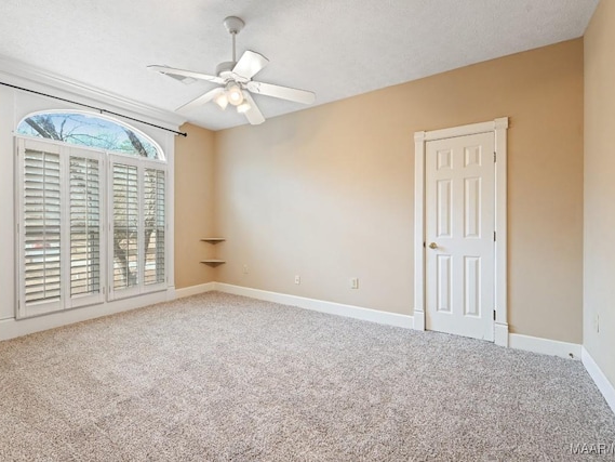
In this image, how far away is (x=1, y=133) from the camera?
117 inches

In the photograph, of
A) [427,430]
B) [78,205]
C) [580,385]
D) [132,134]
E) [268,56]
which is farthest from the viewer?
[132,134]

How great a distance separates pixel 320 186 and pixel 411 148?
123 cm

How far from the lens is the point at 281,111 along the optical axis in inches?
174

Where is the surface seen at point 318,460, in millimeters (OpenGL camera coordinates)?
(50, -1124, -1549)

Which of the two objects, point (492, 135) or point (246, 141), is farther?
point (246, 141)

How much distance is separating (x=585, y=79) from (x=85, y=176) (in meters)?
5.05

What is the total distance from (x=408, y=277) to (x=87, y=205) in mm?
3845

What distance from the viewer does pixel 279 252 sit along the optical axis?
4.62 m

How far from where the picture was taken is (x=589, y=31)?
8.38 feet

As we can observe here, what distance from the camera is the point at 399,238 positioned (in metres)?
3.63

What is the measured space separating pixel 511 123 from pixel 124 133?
14.8ft

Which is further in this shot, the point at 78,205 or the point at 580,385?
the point at 78,205

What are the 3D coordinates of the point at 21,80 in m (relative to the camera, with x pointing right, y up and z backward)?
(-2.92, 1.53, -3.08)

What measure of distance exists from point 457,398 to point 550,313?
141cm

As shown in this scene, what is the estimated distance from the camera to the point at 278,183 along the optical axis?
181 inches

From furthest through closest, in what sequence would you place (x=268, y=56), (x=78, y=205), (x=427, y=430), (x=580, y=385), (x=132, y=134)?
1. (x=132, y=134)
2. (x=78, y=205)
3. (x=268, y=56)
4. (x=580, y=385)
5. (x=427, y=430)

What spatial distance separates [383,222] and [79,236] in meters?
3.56

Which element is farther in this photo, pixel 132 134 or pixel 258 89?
pixel 132 134

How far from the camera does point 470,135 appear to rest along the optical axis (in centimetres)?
320

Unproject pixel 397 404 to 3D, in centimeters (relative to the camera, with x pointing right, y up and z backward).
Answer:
(58, -112, -206)

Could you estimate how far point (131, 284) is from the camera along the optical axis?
414 centimetres

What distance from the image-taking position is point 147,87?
355 centimetres
